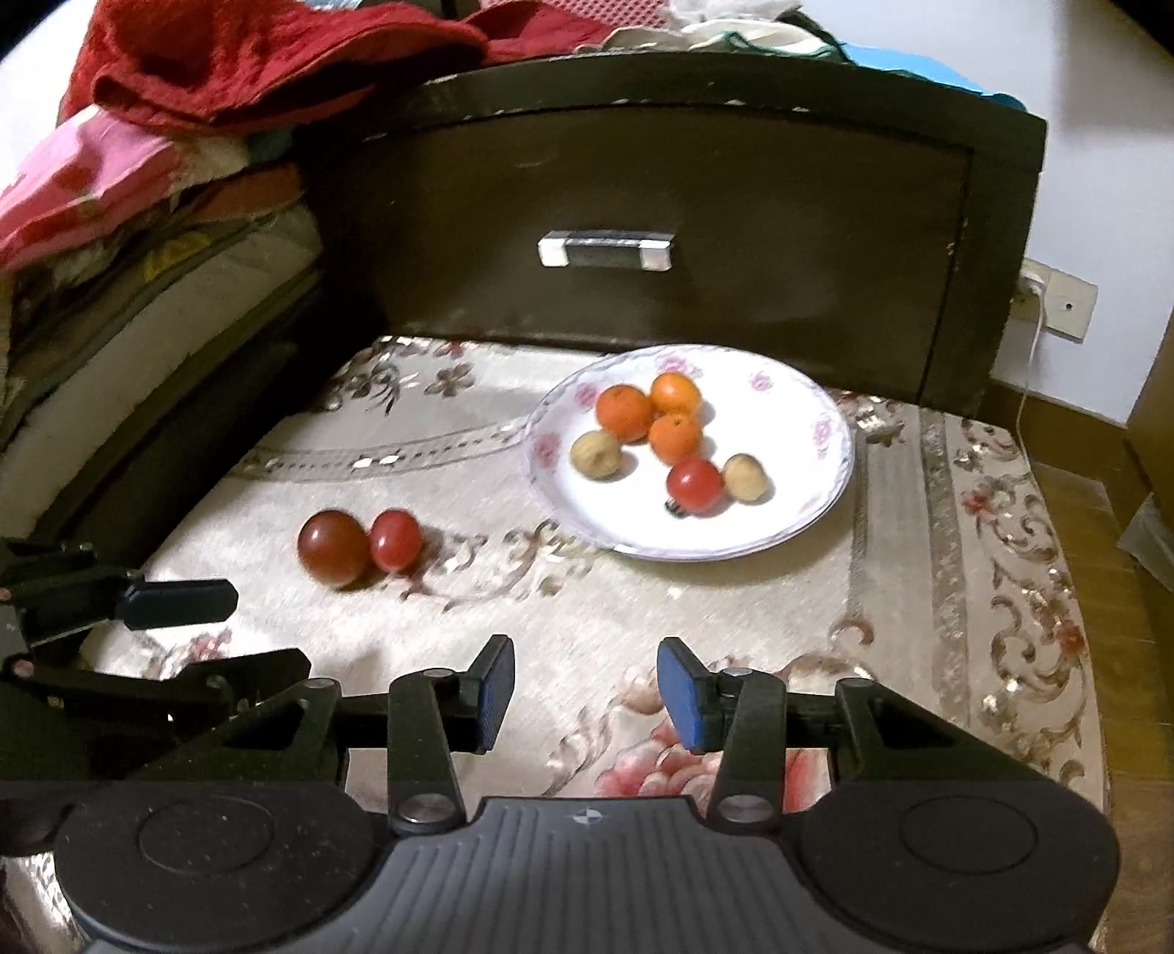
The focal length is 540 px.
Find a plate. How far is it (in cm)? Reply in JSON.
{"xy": [764, 409], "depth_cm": 32.0}
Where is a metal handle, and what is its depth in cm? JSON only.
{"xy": [560, 249], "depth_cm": 33.0}
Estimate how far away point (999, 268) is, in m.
0.23
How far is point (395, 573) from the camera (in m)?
0.28
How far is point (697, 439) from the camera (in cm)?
29.3
